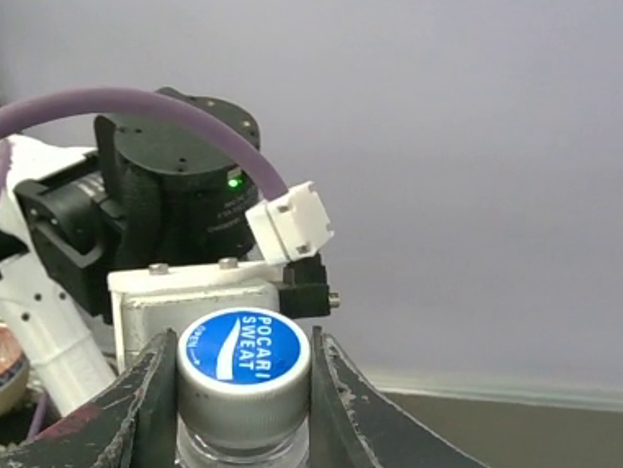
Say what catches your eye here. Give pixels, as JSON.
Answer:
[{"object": "clear plastic bottle", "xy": [239, 462]}]

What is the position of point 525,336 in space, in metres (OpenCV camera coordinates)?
(0.262, 0.126, 0.802)

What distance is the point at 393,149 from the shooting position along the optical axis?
69.6cm

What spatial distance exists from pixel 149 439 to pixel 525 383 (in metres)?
0.820

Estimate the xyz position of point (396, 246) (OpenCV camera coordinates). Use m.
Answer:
(0.098, 0.015, 0.762)

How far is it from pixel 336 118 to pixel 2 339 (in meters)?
0.483

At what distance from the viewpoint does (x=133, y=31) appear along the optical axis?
0.672m

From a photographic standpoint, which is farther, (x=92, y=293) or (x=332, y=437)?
(x=92, y=293)

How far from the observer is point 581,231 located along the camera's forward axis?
71.1 cm

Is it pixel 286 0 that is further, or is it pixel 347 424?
pixel 286 0

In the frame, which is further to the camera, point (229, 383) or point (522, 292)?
point (522, 292)

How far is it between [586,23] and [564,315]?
13.34 inches

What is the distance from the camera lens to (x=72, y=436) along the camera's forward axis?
0.084m

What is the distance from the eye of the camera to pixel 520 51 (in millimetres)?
619

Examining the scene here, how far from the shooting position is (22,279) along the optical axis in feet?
1.659

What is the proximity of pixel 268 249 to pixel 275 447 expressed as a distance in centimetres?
6.1

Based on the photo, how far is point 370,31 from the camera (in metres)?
0.632

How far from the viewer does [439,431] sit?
0.733 metres
